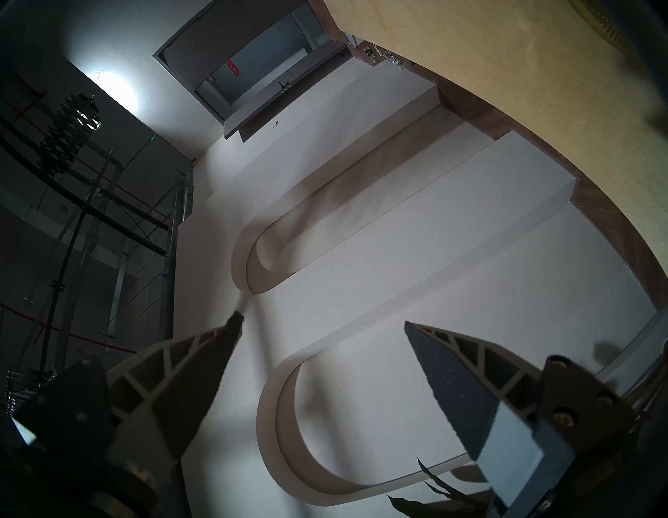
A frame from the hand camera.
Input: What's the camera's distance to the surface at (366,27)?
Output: 21.6 in
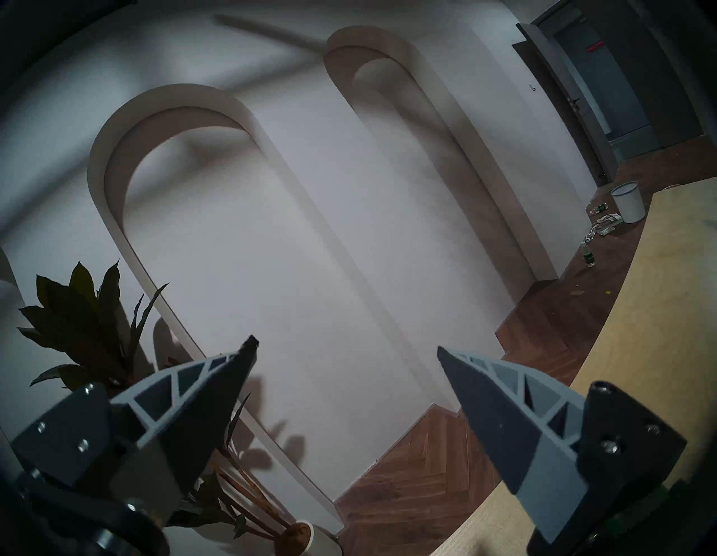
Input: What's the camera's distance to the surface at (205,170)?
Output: 50.2 in
